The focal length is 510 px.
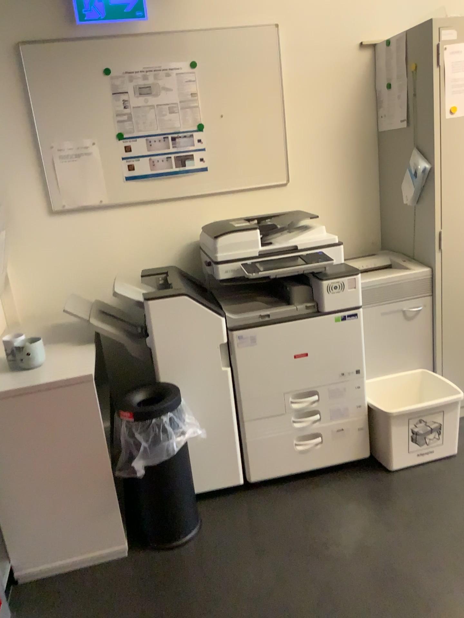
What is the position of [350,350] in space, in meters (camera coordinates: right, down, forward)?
(0.51, 0.21, 2.20)

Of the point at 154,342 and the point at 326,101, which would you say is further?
the point at 326,101

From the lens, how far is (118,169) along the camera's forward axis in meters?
2.47

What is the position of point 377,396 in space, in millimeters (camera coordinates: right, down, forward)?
(709, 455, 2494)

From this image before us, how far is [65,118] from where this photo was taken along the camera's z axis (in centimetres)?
236

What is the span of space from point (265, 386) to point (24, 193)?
1436 mm

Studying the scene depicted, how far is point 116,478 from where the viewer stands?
6.98ft

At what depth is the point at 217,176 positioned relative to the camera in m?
2.59

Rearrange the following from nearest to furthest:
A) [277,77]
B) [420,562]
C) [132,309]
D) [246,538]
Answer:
[420,562] < [246,538] < [132,309] < [277,77]

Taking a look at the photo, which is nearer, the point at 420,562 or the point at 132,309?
the point at 420,562

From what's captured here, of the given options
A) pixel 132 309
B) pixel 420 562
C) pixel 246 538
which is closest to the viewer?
pixel 420 562

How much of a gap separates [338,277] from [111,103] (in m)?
1.32

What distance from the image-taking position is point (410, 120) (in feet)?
7.97

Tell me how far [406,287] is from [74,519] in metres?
1.75

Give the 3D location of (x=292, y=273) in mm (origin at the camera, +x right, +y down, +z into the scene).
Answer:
(260, -124, 2170)

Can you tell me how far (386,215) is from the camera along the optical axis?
2775 millimetres

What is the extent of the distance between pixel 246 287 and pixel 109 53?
1233 millimetres

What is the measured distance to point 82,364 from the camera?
1880mm

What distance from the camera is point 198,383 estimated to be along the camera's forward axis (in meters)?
2.12

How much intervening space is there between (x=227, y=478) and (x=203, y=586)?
0.51 metres

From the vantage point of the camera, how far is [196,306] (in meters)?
2.04

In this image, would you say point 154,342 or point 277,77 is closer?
point 154,342

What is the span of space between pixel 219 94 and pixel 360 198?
36.5 inches
